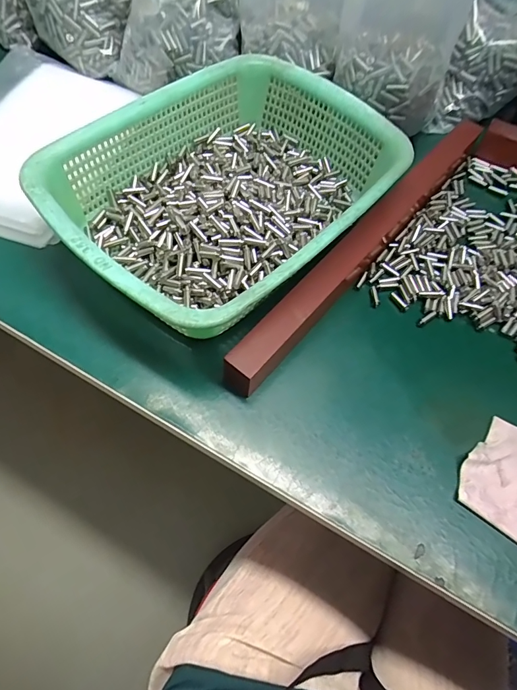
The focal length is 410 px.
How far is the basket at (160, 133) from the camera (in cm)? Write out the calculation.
Edge pixels: (104, 281), (336, 85)
Physical span ≈ 27.3 cm
Span in the image = √((336 − 104)² + (281 − 85)²) = 304 px
Depth = focal length × physical span / span in the image = 410 × 27.3 / 304 = 36.8 cm
